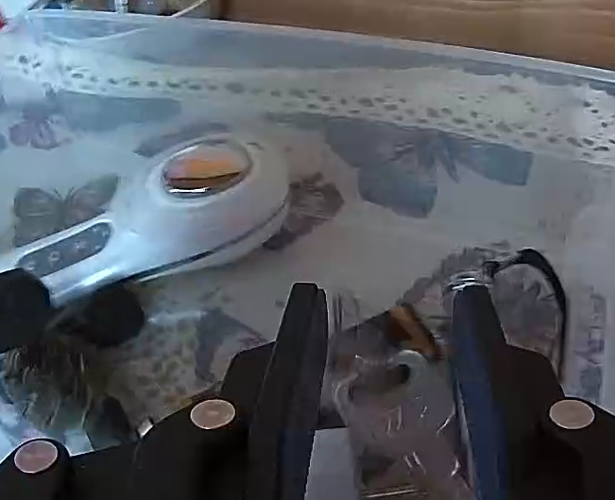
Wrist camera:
closer to camera (point (x=571, y=111) vs point (x=555, y=468)): point (x=555, y=468)
straight-line distance point (x=331, y=232) to point (x=274, y=13) (mm): 182
which nearer point (x=331, y=232) or point (x=274, y=13): point (x=331, y=232)
point (x=242, y=251) depth (mm): 205
farther from lens, point (x=68, y=244) or point (x=339, y=86): point (x=339, y=86)
range point (x=571, y=111) to point (x=68, y=244) (mm): 215
